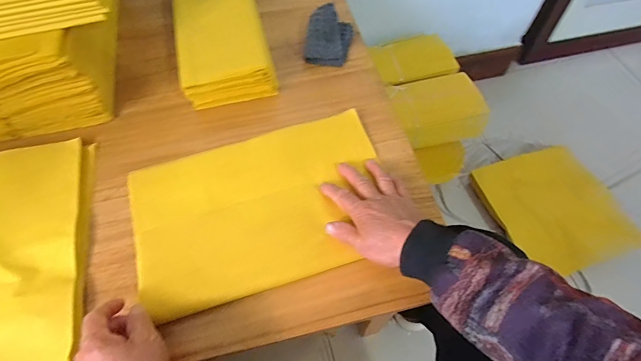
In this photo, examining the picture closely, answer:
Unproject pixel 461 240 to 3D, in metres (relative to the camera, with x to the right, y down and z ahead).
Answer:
(0.133, 0.056, 0.355)

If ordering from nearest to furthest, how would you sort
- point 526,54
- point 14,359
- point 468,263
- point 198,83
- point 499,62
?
point 468,263 → point 14,359 → point 198,83 → point 499,62 → point 526,54

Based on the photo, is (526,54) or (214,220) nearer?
(214,220)

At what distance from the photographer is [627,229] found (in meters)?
0.863

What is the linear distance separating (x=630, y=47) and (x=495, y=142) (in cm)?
58.2

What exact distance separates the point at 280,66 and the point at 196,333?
407mm

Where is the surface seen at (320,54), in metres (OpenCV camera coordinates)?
(0.000, -0.191, 0.572)

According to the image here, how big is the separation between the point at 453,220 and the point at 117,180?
0.764m

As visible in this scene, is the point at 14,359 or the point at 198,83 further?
the point at 198,83

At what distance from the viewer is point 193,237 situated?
44.2 centimetres

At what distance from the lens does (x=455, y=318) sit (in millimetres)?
347

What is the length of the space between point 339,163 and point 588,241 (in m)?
0.734

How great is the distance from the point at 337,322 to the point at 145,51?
519 mm

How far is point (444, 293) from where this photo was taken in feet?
1.118

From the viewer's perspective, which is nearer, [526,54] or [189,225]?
[189,225]

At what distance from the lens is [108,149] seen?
1.668ft

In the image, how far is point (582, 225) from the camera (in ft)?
2.888

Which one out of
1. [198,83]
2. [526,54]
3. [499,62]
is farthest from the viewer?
[526,54]

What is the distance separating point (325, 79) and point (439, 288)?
368mm

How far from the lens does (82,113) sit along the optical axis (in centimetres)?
51.9

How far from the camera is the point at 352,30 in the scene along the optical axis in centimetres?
62.3

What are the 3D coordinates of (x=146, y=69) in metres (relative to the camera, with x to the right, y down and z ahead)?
(-0.273, -0.174, 0.593)

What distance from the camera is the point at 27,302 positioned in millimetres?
402
